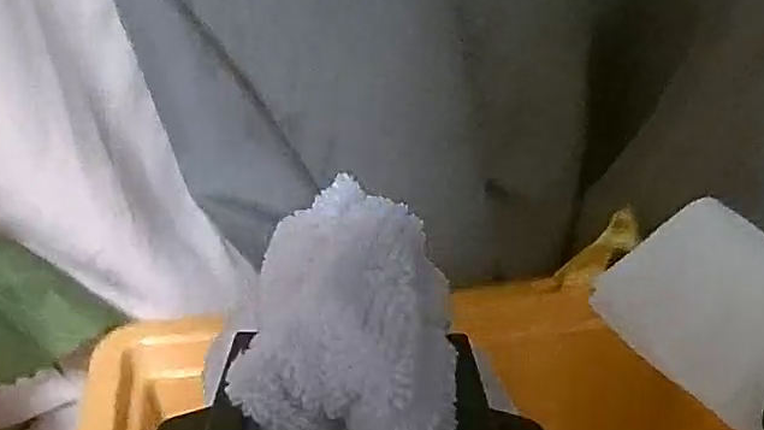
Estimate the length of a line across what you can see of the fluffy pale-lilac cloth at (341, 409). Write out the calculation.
True size ≈ 2.7 cm
Edges: (238, 408), (455, 411)
Apparent size = √((455 − 238)² + (411 − 408)²) = 217 px
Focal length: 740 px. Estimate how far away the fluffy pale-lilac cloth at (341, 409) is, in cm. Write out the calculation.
Distance = focal length × true size ÷ apparent size = 740 × 2.7 ÷ 217 = 9.2 cm
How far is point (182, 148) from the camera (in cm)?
34.3
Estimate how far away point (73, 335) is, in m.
0.294
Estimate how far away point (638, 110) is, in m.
0.322
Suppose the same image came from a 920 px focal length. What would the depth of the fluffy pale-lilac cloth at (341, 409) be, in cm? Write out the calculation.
Distance = focal length × true size ÷ apparent size = 920 × 2.7 ÷ 217 = 11.4 cm
